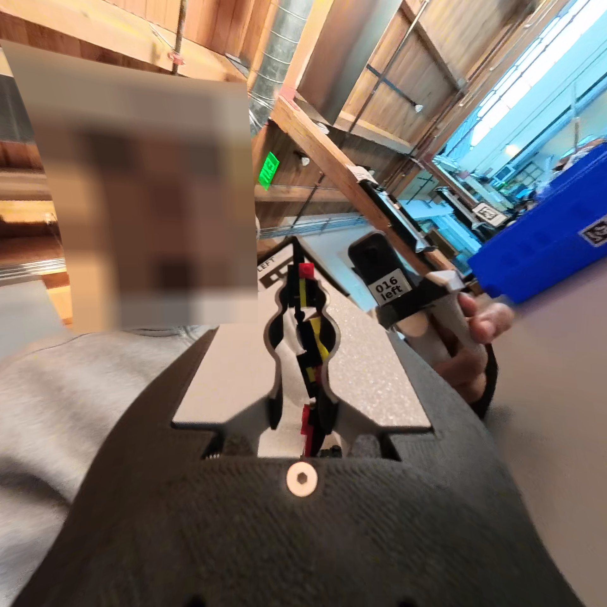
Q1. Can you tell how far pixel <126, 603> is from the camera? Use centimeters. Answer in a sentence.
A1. The range from the camera to pixel <126, 603> is 3.7 cm.

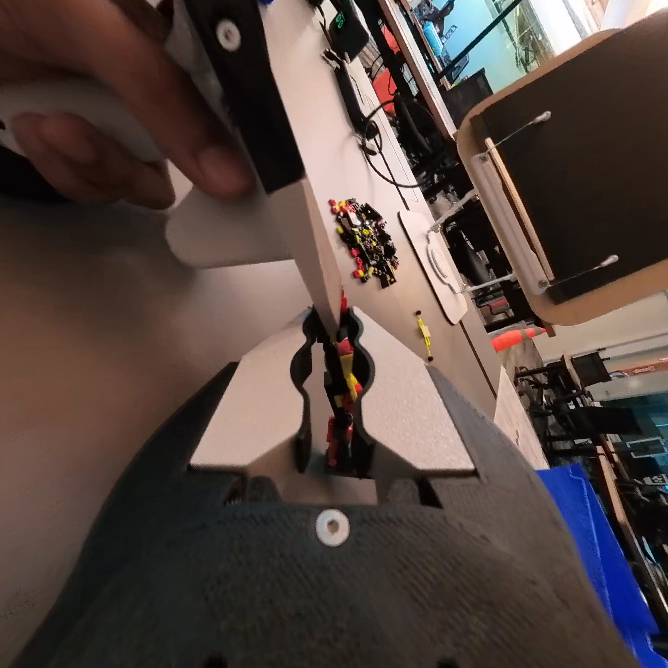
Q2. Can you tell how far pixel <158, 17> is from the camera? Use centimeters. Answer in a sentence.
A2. The range from the camera to pixel <158, 17> is 8.3 cm.

